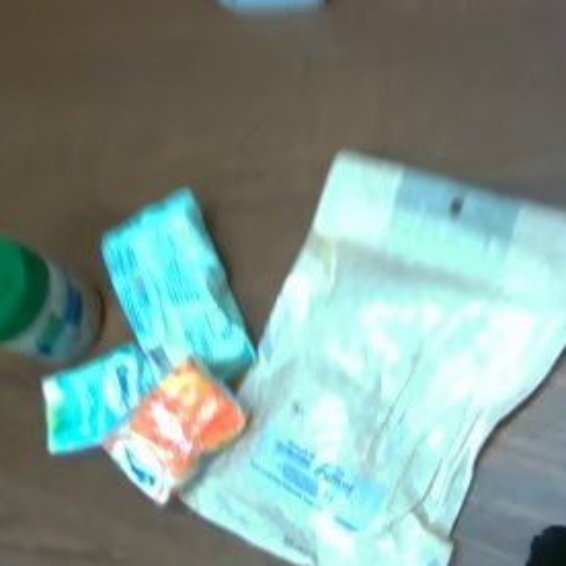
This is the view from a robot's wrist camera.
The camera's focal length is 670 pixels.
Operator: Pushing the orange packet at [187, 419] from its left side in the image, would it travel toward the middle or the edge of the photo? Format: JSON
Robot: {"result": "the middle"}
Operator: Sliding the camera sideways to get the orange packet at [187, 419] out of the shot quickest, which way should it move, left or right? Format: JSON
Robot: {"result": "right"}
Operator: Which way should the smaller teal packet at [101, 388] slide to get closer to the centre of the photo, left or right? Format: JSON
Robot: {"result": "right"}
